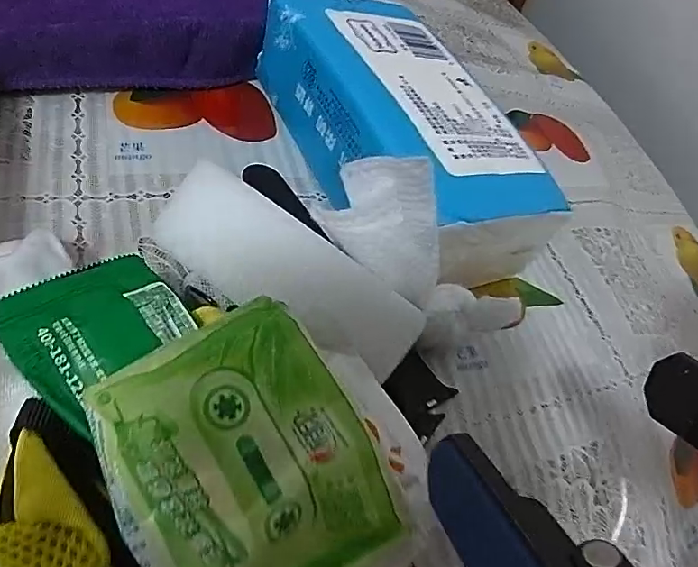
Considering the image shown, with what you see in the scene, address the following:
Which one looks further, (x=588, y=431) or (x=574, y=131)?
(x=574, y=131)

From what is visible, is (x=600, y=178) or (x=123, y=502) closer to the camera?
(x=123, y=502)

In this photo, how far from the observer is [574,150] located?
1.268 ft

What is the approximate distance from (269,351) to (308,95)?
159 millimetres

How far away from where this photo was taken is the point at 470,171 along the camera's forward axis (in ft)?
0.684

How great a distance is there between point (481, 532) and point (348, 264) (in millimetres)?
84

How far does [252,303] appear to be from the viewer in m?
0.129

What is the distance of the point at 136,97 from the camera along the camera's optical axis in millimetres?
249

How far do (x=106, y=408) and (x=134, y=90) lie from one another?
0.645 feet

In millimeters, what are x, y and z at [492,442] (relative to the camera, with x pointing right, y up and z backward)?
(60, -62, -211)

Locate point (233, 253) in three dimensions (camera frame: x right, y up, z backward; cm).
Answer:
(-3.1, 0.8, -14.9)

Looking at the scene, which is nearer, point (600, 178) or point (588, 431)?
point (588, 431)

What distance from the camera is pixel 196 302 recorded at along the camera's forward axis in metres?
0.170

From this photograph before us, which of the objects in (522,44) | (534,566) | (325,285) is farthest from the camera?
(522,44)

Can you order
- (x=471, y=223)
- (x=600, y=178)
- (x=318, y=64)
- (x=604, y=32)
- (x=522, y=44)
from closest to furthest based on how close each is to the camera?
(x=471, y=223), (x=318, y=64), (x=600, y=178), (x=522, y=44), (x=604, y=32)

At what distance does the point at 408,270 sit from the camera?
0.616 feet

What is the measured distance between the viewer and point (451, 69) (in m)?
0.258

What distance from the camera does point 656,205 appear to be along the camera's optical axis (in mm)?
403

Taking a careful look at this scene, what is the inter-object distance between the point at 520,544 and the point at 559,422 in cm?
16.4

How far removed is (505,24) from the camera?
521 millimetres

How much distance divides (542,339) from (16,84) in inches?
10.90

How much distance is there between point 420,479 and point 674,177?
0.591 metres

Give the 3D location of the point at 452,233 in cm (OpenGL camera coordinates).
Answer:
(3.7, 1.7, -19.6)
